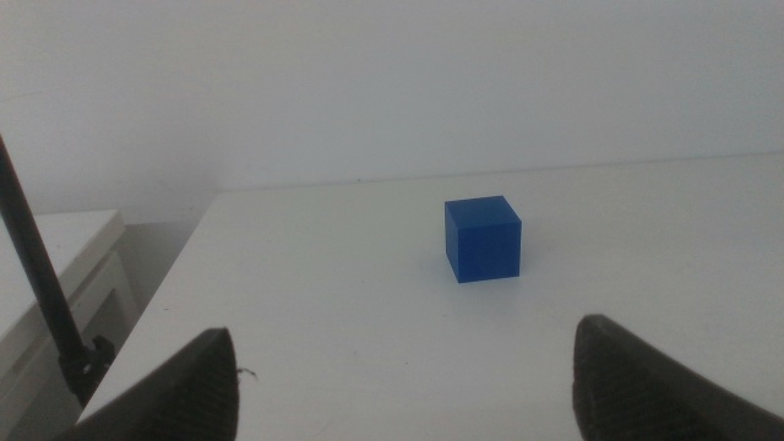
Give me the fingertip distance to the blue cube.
0.308 m

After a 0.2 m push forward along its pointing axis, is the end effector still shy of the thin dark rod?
yes

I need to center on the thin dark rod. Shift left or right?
left

